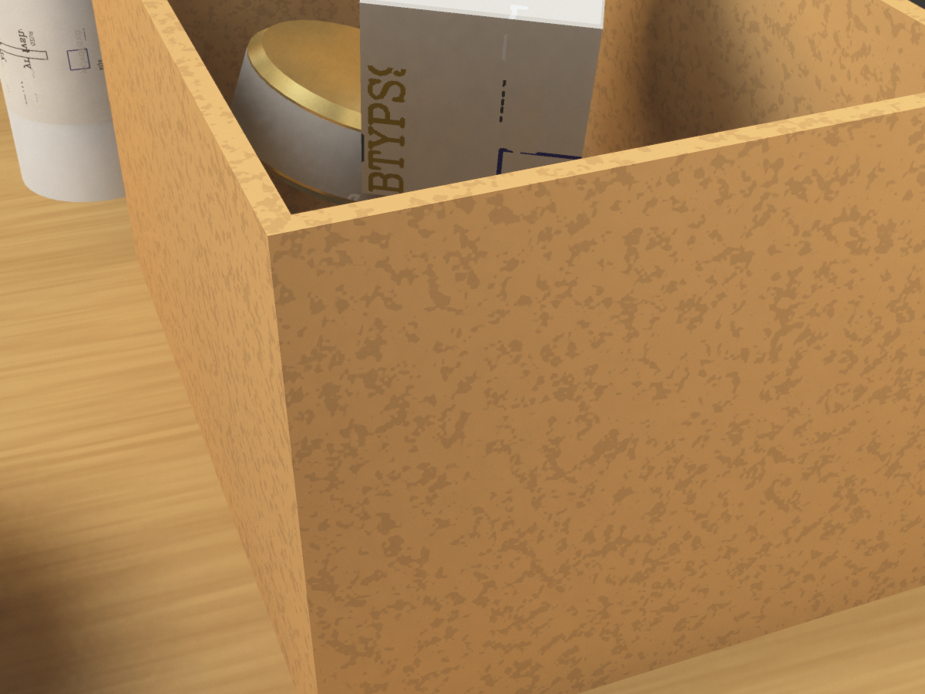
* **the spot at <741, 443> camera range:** 37.3 centimeters
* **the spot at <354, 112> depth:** 46.3 centimeters
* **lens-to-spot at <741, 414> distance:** 36.7 centimeters
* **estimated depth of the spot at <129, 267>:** 60.7 centimeters
